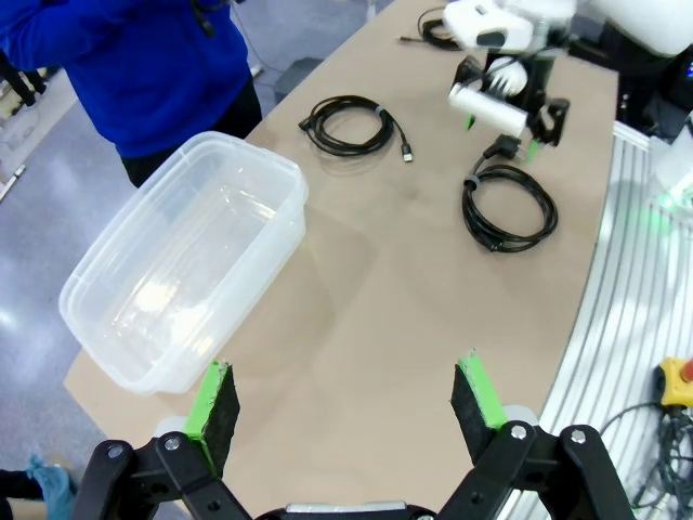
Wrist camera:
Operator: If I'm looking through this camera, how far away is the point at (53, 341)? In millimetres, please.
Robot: It's 1529 millimetres away.
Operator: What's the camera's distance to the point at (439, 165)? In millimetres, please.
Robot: Roughly 589 millimetres.
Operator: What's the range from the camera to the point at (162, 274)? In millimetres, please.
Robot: Roughly 537 millimetres from the viewpoint.
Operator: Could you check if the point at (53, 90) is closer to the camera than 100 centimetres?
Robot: no
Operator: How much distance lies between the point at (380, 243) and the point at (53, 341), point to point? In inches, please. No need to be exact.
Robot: It comes to 72 inches.
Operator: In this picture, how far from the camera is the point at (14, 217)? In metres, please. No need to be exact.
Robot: The point at (14, 217) sits about 1.99 metres away.
